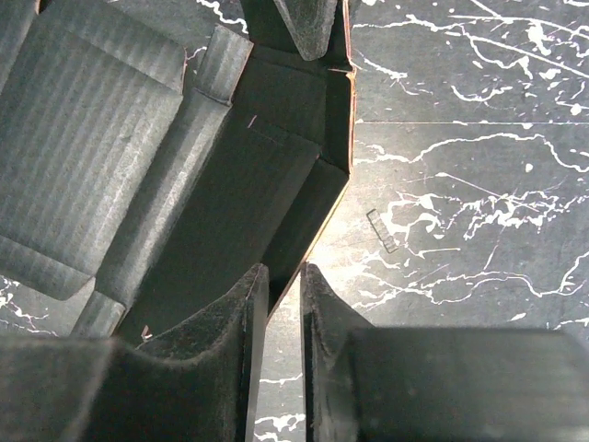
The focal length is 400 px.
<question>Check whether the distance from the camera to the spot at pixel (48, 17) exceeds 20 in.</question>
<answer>no</answer>
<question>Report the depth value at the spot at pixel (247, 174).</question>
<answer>7.1 in</answer>
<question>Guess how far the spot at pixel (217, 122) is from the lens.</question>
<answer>8.7 in</answer>
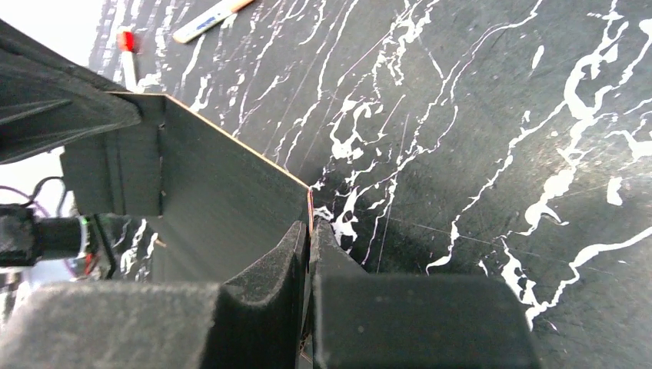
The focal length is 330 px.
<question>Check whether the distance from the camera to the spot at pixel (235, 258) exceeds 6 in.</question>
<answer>yes</answer>
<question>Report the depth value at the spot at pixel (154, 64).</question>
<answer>16.1 in</answer>
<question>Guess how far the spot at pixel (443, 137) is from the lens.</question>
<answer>7.2 in</answer>
